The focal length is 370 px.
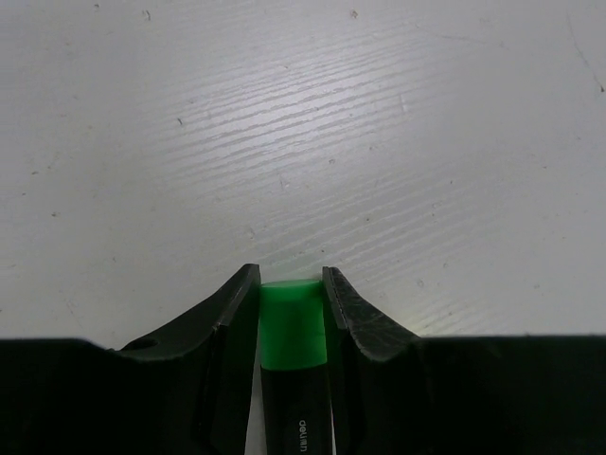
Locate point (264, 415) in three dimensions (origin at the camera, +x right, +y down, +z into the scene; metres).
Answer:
(-0.015, 0.068, 0.136)

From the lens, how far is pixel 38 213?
141 mm

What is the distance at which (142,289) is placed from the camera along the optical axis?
14.6cm

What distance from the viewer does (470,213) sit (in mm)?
164

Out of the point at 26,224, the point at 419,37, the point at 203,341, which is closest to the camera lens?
the point at 203,341

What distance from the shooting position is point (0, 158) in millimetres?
139

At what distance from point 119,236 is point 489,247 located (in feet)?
0.51

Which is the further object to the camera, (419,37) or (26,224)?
(419,37)

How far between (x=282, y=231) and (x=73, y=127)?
9.1cm

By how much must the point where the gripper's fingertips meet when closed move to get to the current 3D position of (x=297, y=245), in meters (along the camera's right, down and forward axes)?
(0.003, -0.011, 0.005)

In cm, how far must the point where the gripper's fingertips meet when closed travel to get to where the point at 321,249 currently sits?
1.7

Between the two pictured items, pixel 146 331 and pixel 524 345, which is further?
pixel 146 331

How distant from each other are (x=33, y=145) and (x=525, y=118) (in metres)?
0.21

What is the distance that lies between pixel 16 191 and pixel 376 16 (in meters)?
0.16

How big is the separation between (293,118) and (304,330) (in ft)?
0.28

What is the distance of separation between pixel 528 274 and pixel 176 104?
0.17m

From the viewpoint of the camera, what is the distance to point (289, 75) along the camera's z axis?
15.3cm

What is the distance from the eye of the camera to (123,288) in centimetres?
14.5

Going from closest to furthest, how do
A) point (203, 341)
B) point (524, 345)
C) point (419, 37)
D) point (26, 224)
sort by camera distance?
1. point (524, 345)
2. point (203, 341)
3. point (26, 224)
4. point (419, 37)

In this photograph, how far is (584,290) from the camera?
17.2 centimetres

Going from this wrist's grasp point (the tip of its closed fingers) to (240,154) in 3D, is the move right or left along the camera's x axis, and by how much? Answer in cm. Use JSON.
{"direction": "left", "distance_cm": 2.1}

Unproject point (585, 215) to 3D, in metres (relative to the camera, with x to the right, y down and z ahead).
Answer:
(0.131, -0.008, 0.172)

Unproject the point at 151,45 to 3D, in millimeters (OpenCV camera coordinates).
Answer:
(-62, -74, 146)

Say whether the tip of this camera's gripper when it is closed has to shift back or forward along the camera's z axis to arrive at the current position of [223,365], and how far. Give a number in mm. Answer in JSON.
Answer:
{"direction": "back", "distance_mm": 73}

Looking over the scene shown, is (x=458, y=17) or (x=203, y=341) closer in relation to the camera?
(x=203, y=341)

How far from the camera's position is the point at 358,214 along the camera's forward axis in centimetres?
15.7

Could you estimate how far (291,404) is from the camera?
129 mm
